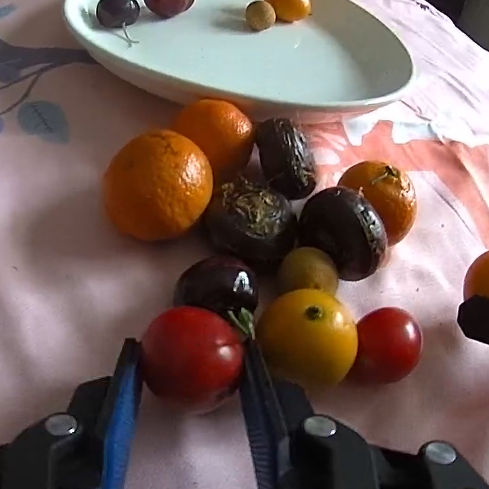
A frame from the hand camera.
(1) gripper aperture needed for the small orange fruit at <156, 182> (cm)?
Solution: 4.5 cm
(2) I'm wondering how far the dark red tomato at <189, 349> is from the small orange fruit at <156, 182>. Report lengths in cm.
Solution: 6.8 cm
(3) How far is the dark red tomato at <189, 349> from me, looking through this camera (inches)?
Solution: 4.1 in
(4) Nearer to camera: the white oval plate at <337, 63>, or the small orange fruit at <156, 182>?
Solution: the small orange fruit
